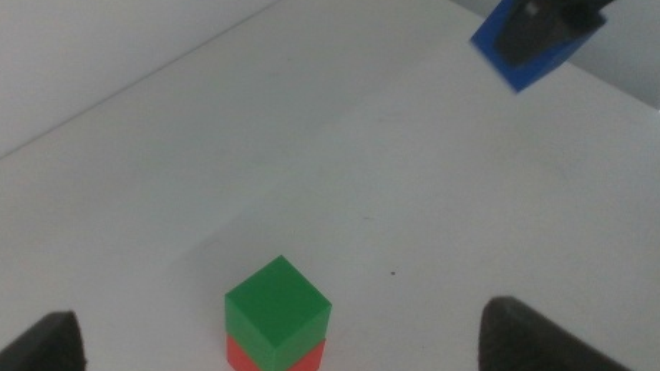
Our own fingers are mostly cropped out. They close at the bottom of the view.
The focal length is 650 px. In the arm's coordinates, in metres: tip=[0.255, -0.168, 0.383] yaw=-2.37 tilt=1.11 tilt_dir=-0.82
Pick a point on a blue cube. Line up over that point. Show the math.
Blue cube: pixel (517, 76)
Spot straight below the gripper: below the image
Gap right in the image: about 0.153 m
Gap up in the image: about 0.253 m
Image right, in the arm's axes = (cos(yaw), sin(yaw)) = (cos(-2.37), sin(-2.37)) = (-0.717, -0.697)
Image up, in the arm's axes = (-sin(yaw), cos(yaw)) = (0.697, -0.717)
Move = gap right * image right + gap up * image up = 0.153 * (-0.717, -0.697) + 0.253 * (0.697, -0.717) = (0.067, -0.288) m
New position = tip + move = (0.255, -0.168) + (0.067, -0.288) = (0.322, -0.456) m
Length of the move = sqrt(0.067^2 + (-0.288)^2) = 0.296 m
Lined up before moving (within 0.02 m)? 0.296 >= 0.02, so no
